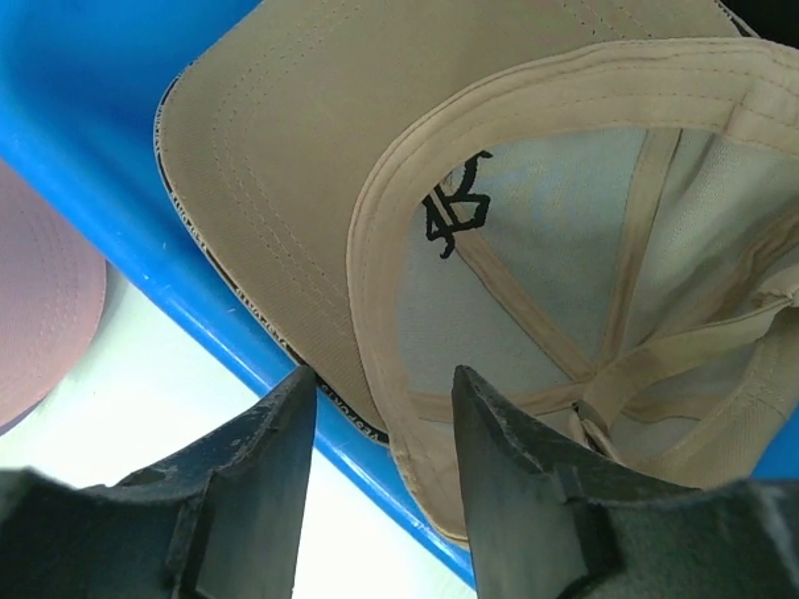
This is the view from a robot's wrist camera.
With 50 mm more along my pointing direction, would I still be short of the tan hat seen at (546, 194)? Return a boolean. true
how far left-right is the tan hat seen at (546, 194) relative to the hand right: 68 mm
